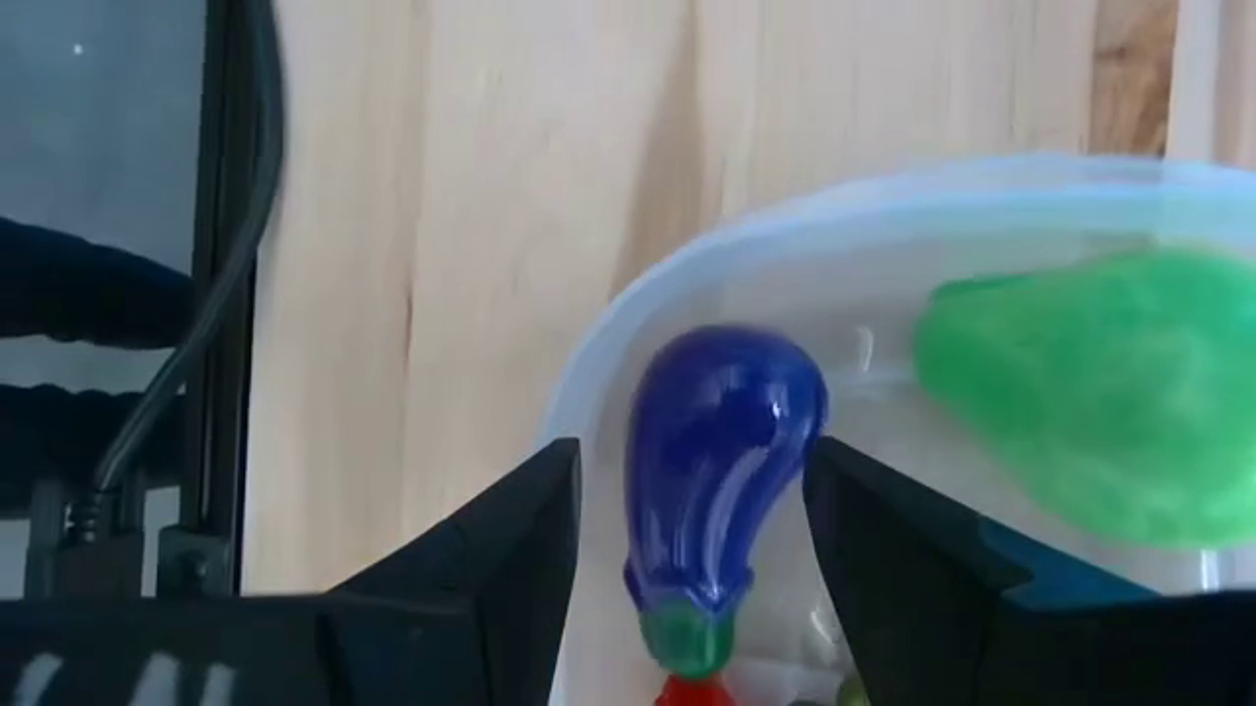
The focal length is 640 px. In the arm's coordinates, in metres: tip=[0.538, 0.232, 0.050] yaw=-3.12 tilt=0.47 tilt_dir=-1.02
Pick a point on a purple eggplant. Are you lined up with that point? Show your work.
Purple eggplant: at (717, 461)
Going straight down, the gripper lands at: (708, 456)
Offset right in the picture: about 0.001 m
Offset up in the picture: about -0.001 m
Picture right, in the arm's axes = (cos(yaw), sin(yaw)) = (cos(-3.12), sin(-3.12)) = (-1.000, -0.022)
Picture up, in the arm's axes = (-sin(yaw), cos(yaw)) = (0.022, -1.000)
Move = offset right * picture right + offset up * picture up = 0.001 * (-1.000, -0.022) + (-0.001) * (0.022, -1.000) = (-0.001, 0.001) m
New position = tip + move = (0.538, 0.232) + (-0.001, 0.001) = (0.537, 0.233) m
Distance to move = sqrt((-0.001)^2 + 0.001^2) = 0.001 m
Lined up (within 0.02 m)? 0.001 < 0.02, so yes
